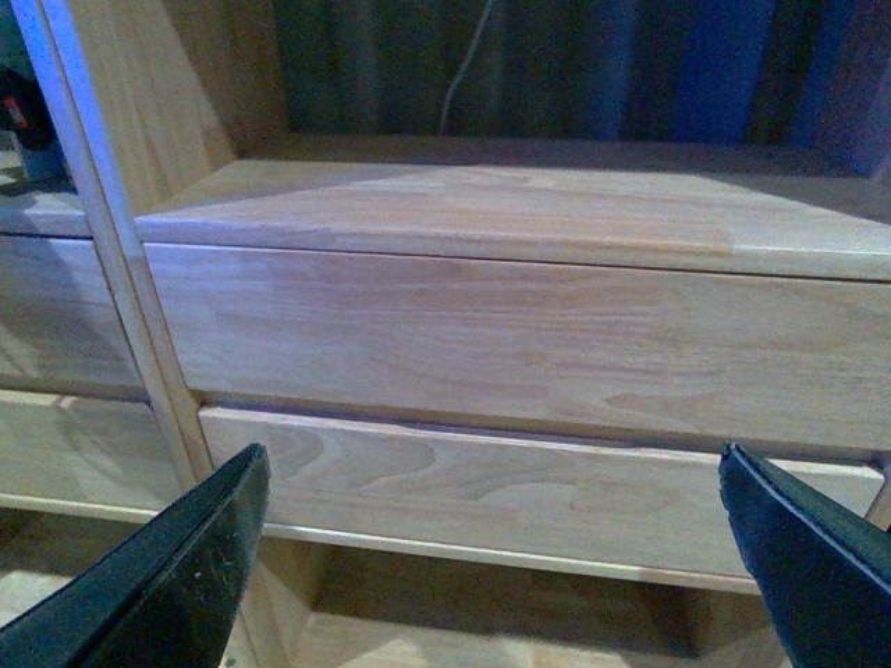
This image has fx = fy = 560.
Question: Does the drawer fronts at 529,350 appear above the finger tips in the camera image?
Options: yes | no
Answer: yes

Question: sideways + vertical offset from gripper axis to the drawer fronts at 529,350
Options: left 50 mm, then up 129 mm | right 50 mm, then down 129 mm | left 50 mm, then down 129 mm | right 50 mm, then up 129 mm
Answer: right 50 mm, then down 129 mm

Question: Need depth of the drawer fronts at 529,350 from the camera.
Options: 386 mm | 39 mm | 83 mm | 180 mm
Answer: 386 mm

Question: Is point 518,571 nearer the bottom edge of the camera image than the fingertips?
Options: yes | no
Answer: yes

